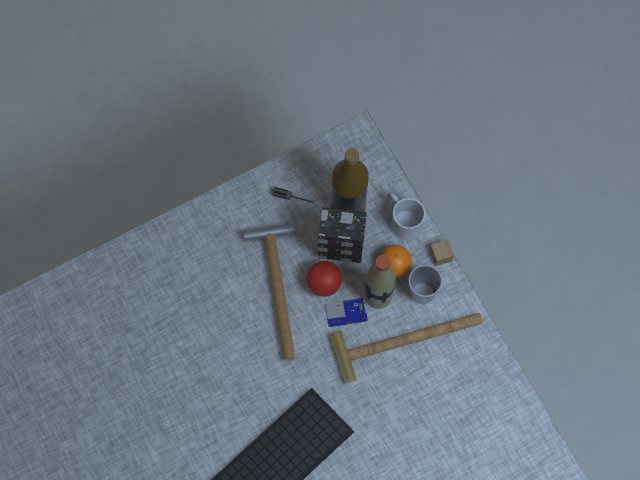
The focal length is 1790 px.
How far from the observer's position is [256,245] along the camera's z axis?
390.4 cm

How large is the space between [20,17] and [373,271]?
1668 mm

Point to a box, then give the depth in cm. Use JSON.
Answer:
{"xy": [341, 234], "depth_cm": 375.7}

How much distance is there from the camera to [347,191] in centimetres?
374.7

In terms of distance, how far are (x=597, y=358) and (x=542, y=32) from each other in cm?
93.0

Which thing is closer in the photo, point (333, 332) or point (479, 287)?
point (333, 332)

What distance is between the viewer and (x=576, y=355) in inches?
181.54

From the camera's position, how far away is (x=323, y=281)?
380.6 cm

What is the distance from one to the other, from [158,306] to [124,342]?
0.11 m

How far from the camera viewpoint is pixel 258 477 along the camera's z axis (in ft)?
12.21

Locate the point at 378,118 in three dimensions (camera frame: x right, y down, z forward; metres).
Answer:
(0.158, -0.327, 4.823)

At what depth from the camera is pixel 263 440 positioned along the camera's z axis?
3.75m

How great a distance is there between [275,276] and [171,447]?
1.405ft

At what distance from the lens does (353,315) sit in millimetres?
3853

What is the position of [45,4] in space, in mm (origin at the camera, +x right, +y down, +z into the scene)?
(-755, -648, 4925)

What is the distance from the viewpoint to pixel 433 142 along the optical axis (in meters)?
4.80

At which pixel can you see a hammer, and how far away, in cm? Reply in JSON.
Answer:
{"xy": [394, 342], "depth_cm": 380.8}

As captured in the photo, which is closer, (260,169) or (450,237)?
(260,169)
